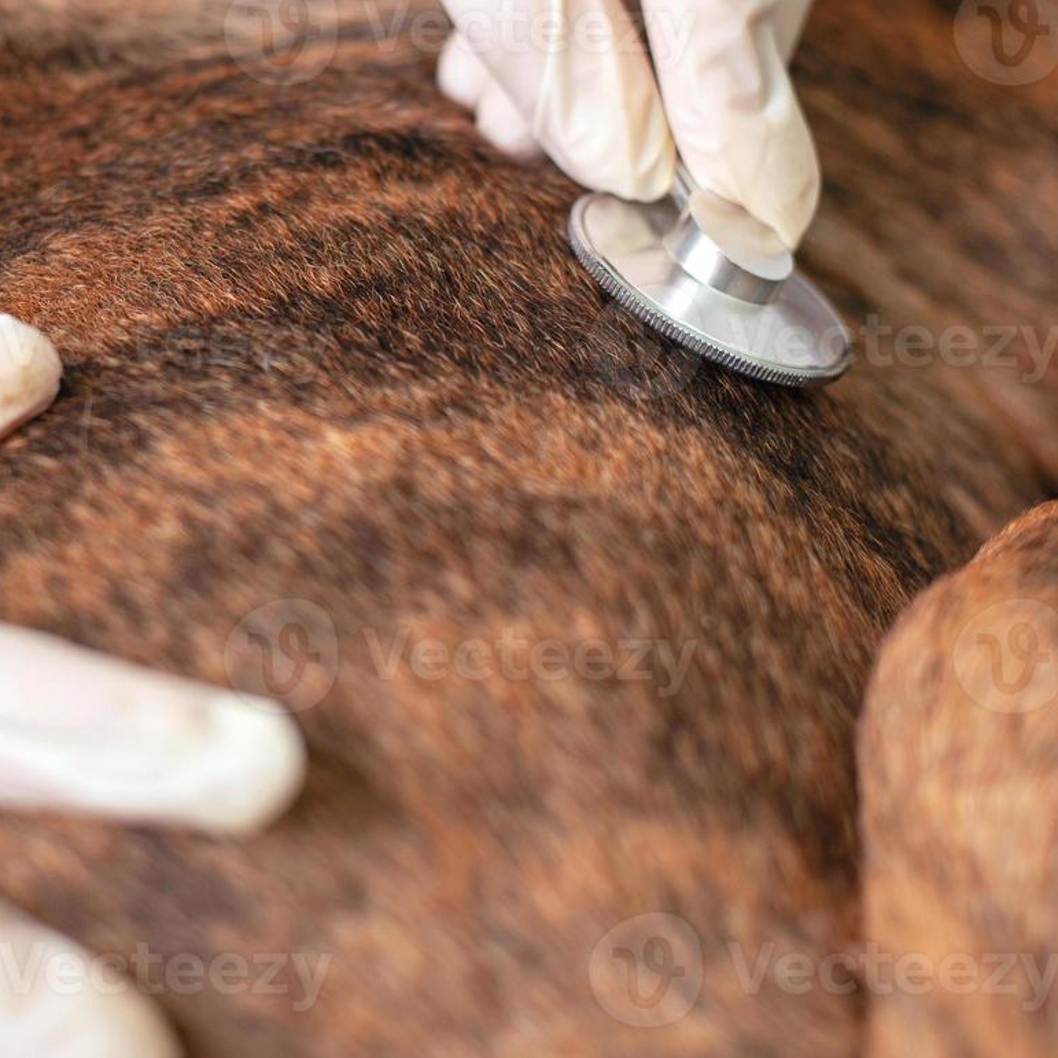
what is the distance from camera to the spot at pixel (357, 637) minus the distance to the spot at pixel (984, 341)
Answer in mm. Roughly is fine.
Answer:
-120 millimetres
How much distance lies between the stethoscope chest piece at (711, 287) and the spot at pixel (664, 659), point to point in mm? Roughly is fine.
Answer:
59 millimetres
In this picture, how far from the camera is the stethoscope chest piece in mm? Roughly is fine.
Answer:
278 millimetres
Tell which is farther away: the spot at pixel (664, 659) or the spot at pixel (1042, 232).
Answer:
the spot at pixel (1042, 232)
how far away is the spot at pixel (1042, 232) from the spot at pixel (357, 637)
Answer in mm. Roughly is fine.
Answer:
193 millimetres
